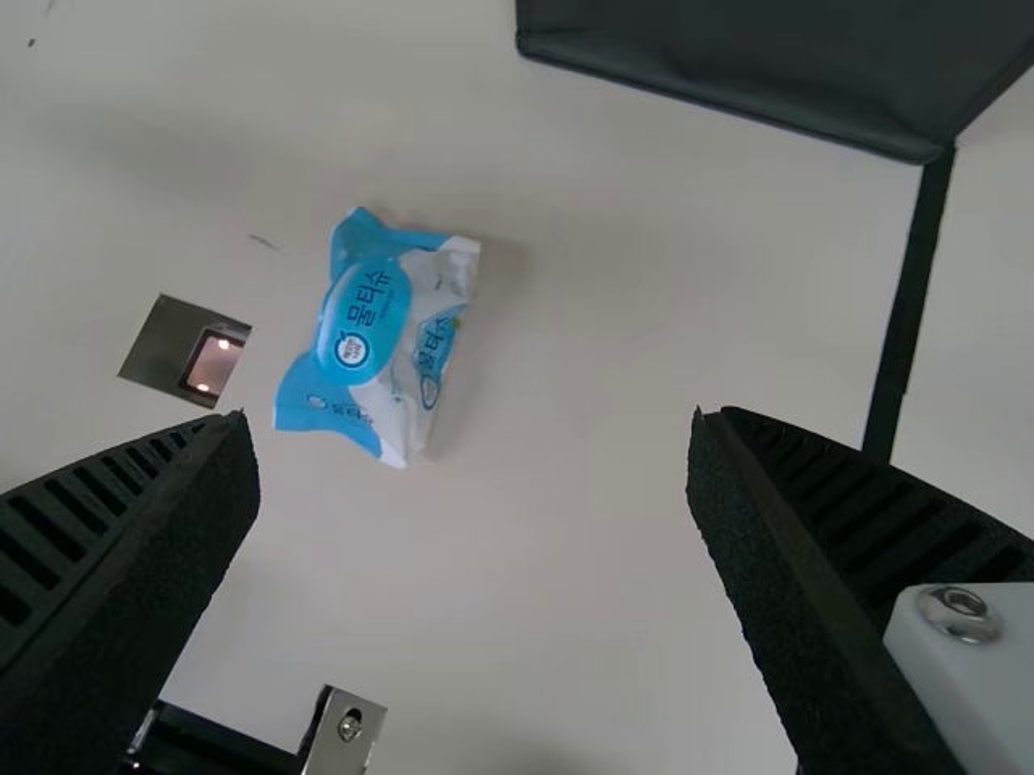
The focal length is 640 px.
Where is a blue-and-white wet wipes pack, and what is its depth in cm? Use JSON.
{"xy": [367, 378], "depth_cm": 33.3}
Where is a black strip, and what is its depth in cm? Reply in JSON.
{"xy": [907, 315], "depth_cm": 39.5}
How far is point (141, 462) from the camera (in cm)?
9.6
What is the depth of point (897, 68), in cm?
36.3
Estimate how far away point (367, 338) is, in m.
0.331
